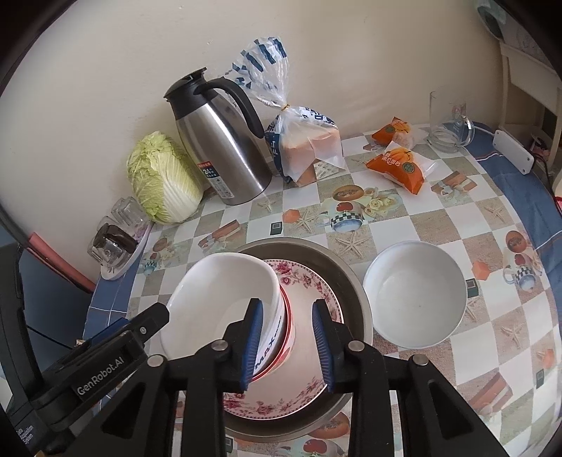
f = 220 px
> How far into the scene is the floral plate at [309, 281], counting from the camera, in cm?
Around 23.0 centimeters.
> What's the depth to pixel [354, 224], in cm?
30.7 centimeters, roughly.
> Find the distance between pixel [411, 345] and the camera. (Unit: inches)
Estimated at 6.0 inches.
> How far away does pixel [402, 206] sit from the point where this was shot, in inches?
That's 11.5 inches.
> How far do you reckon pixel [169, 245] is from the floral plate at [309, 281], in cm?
Estimated: 35.8 centimeters.
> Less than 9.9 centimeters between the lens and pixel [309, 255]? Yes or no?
No
